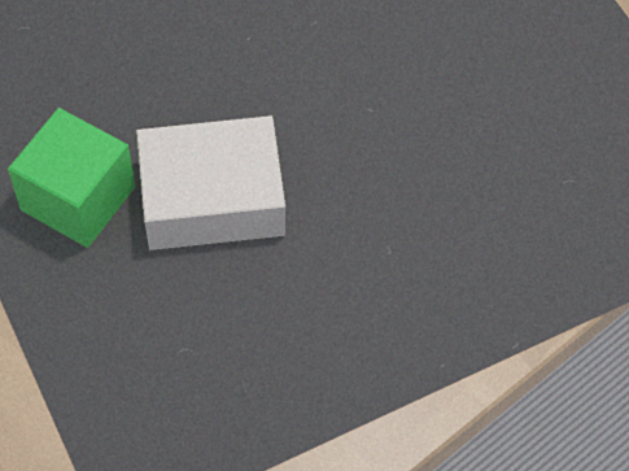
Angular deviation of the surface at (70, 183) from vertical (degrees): 90
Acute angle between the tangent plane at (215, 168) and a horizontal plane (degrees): 0
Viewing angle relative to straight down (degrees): 29
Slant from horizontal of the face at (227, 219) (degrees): 89
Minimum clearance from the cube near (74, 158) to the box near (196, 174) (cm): 0.5
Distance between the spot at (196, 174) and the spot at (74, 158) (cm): 6.6
